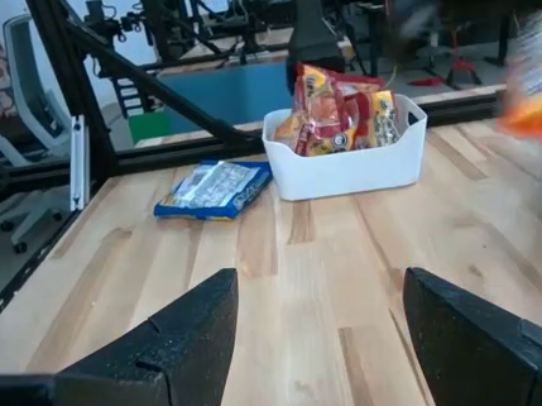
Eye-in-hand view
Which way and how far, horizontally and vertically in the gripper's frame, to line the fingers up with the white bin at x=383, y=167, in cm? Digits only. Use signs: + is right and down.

(9.6, 5.8)

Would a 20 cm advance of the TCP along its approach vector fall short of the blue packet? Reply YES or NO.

YES

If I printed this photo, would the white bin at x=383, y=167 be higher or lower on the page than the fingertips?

higher

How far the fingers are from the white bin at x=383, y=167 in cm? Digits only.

39.6

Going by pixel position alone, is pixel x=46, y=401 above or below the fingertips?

below

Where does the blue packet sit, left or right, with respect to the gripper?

left

